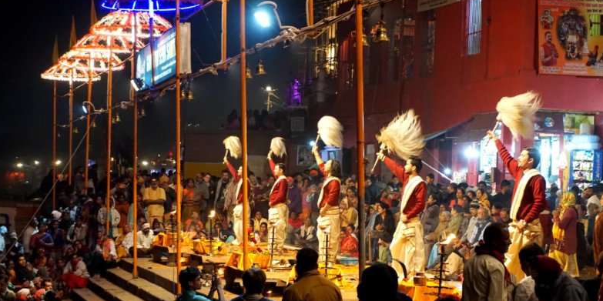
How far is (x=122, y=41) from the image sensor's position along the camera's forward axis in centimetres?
2605

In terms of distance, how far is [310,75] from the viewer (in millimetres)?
35210

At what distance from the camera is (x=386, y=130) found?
12.6m

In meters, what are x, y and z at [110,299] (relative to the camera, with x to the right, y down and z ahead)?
(-4.38, 3.43, 17.01)

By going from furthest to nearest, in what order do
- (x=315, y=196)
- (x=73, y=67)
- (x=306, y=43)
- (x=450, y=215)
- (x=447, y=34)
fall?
(x=306, y=43) > (x=73, y=67) > (x=447, y=34) > (x=315, y=196) > (x=450, y=215)

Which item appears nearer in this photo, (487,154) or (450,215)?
(450,215)

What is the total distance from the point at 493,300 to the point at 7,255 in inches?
702

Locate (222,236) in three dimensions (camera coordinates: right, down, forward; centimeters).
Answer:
(-216, 235, 2021)

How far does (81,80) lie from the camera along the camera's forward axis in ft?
103

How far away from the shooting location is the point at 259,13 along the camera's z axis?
12566 millimetres

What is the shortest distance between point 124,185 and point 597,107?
1429 centimetres

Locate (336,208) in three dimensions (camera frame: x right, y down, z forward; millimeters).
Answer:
(681, 1111, 14286)

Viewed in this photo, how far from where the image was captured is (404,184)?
485 inches

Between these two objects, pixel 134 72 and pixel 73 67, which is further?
pixel 73 67

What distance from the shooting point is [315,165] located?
25640mm

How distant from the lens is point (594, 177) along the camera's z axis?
19.0 metres

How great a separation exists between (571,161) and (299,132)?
14.8 meters

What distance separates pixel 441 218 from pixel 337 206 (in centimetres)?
211

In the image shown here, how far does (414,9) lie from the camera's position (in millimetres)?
24854

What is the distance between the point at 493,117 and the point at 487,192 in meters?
4.11

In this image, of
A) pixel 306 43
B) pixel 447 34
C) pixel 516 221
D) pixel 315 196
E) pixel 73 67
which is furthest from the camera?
pixel 306 43

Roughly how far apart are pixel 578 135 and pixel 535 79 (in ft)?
6.01

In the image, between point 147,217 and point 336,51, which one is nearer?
point 147,217
